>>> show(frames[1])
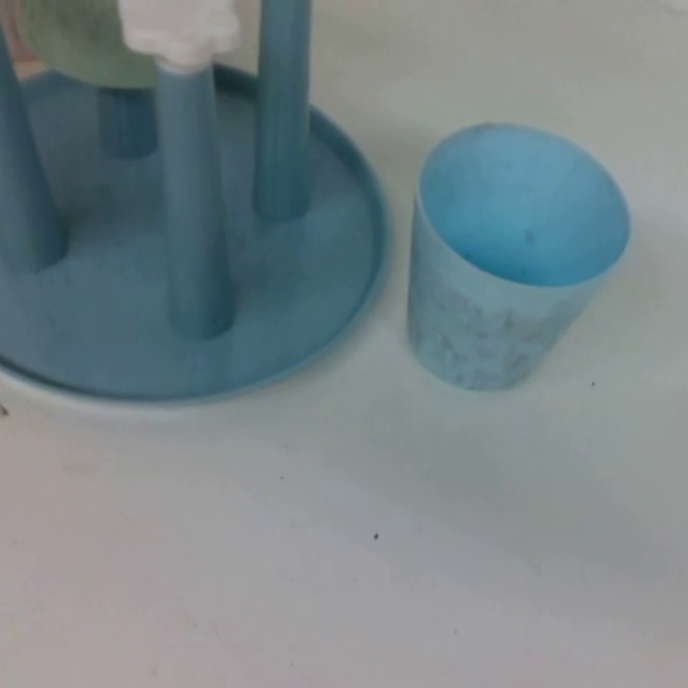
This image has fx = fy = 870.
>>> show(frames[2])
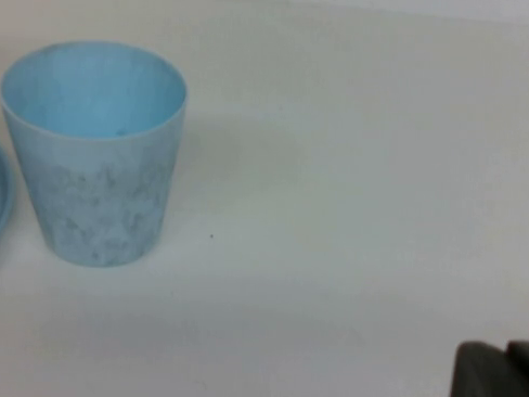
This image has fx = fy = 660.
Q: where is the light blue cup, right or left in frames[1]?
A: right
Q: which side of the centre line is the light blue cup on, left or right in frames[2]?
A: left
